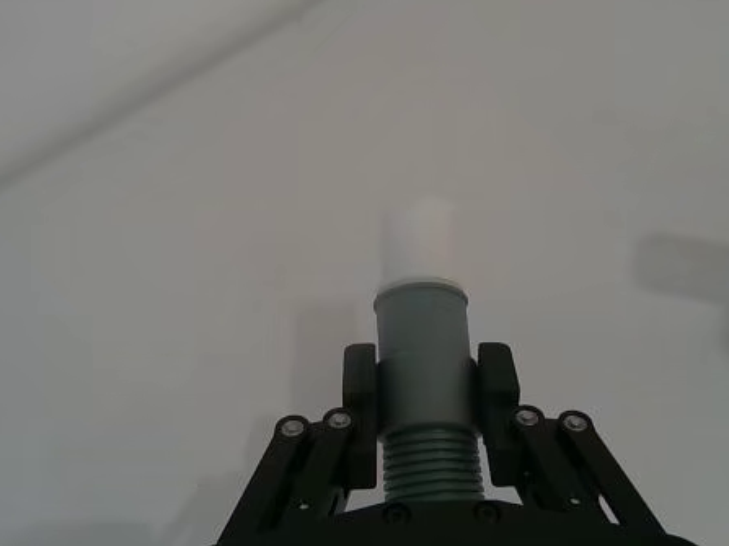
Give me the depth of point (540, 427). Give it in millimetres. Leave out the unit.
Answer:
138
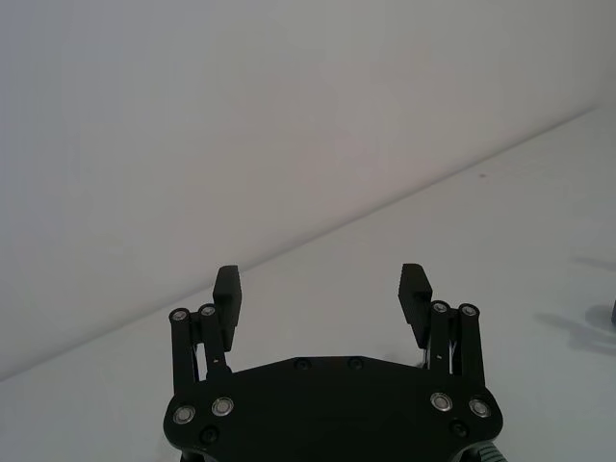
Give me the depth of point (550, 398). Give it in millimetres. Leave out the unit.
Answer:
223
